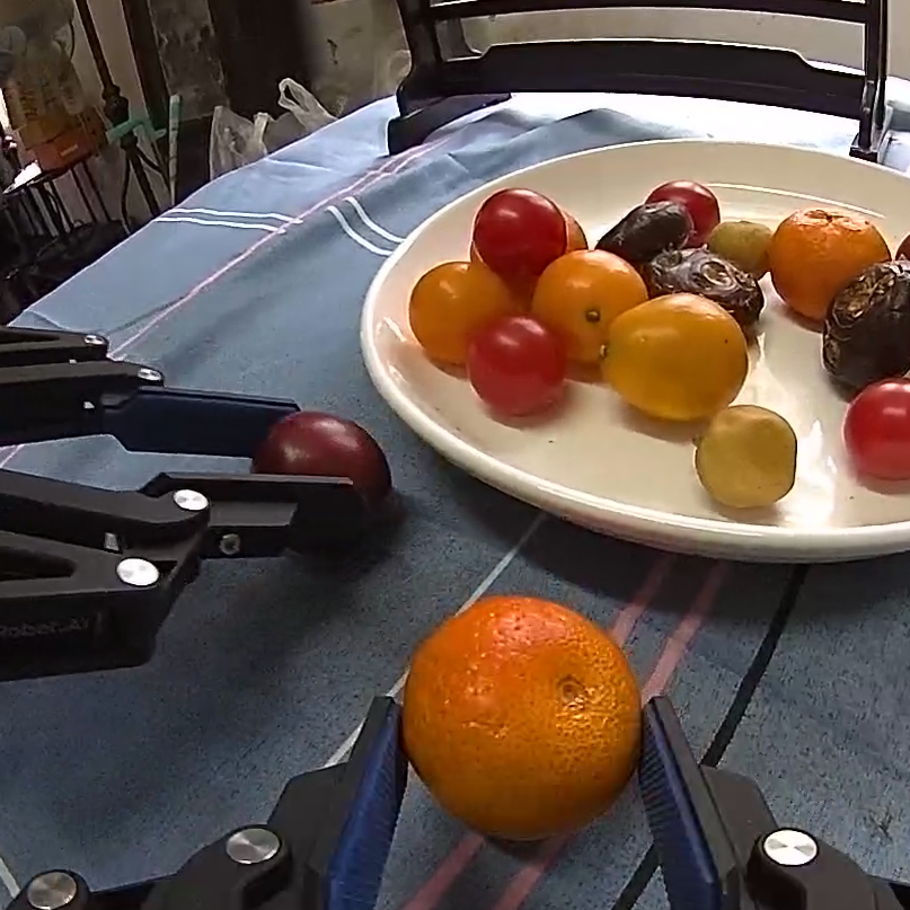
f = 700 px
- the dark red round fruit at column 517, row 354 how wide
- 3.0 cm.
